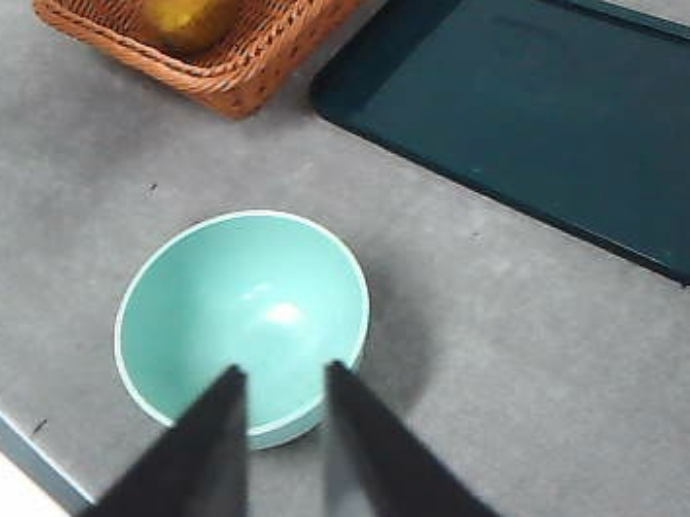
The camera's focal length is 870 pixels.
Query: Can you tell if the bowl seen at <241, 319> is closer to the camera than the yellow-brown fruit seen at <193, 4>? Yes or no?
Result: Yes.
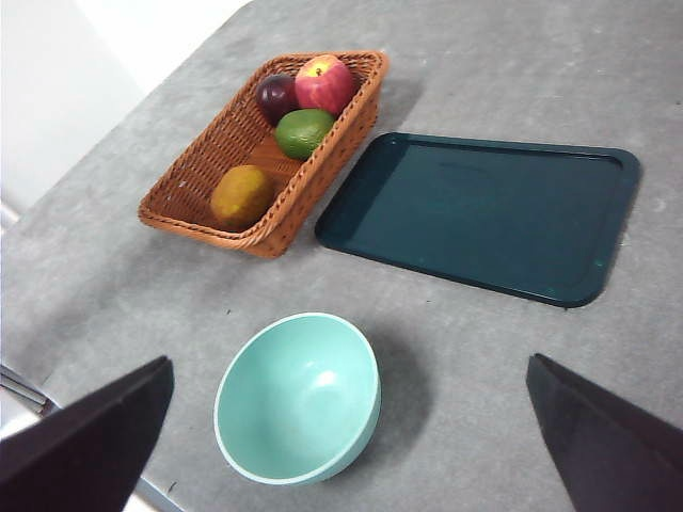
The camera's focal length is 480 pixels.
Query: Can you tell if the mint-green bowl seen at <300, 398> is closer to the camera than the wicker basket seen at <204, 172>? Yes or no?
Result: Yes.
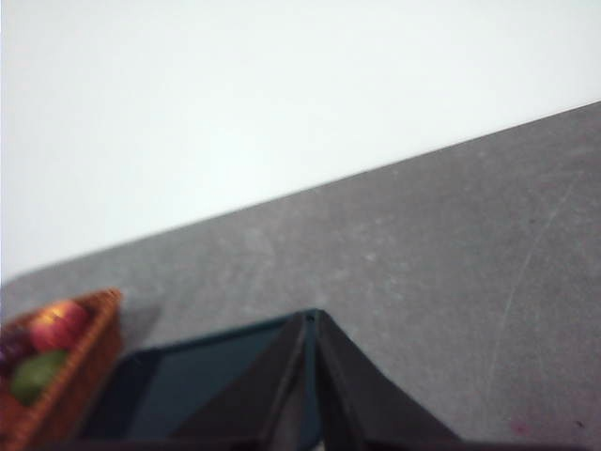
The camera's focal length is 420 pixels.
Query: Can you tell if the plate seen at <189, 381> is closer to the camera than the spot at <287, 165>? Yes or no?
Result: Yes.
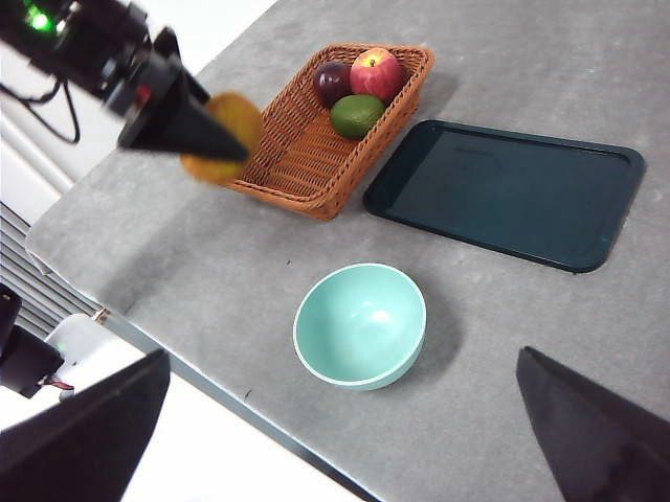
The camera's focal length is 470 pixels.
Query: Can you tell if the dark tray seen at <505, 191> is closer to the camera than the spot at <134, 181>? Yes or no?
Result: Yes.
